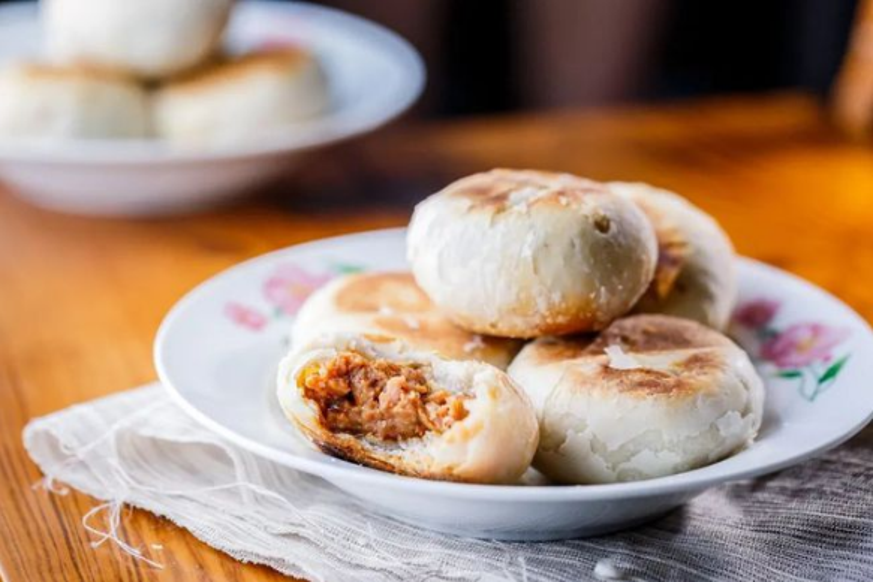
(1) Give me a length estimate for the round bun @ (409, 410). Give it in inches. Answer in JSON.
Solution: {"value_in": 2.8}
(2) What length does the meat filling @ (379, 398) have, in inches? Answer in JSON.
Solution: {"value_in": 1.8}
(3) Checking: how far is the round bun @ (409, 410) from my camera right now, in inches? Answer in JSON.
Solution: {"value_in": 19.5}
